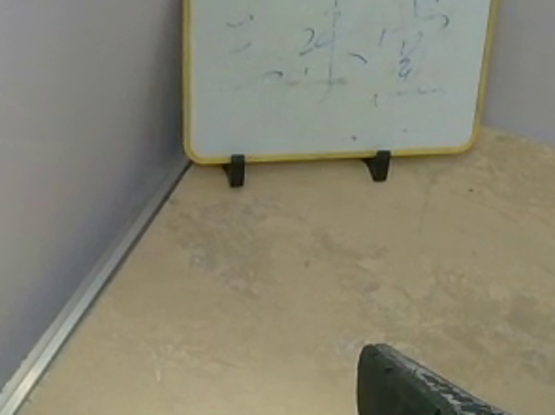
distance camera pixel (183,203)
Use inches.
Roughly 27.5 in.
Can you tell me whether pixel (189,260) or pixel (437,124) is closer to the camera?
Pixel (189,260).
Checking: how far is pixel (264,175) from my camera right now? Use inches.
Roughly 29.0 in.
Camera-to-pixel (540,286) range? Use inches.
Roughly 27.3 in.
